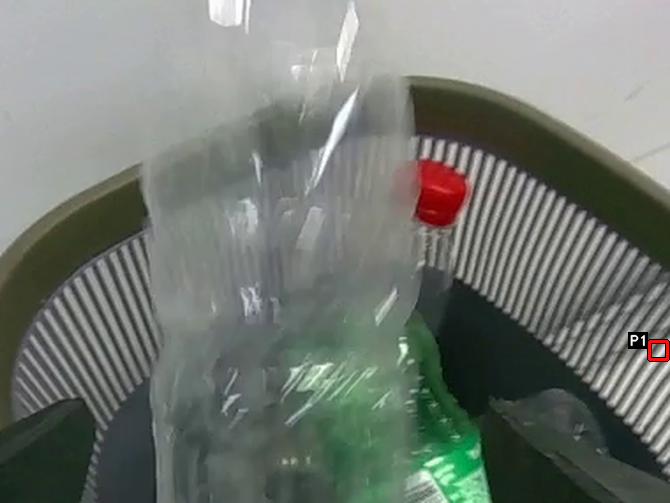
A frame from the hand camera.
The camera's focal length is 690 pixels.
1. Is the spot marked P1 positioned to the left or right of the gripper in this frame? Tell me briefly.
Right, as far as I can tell.
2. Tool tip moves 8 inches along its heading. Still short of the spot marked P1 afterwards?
nope
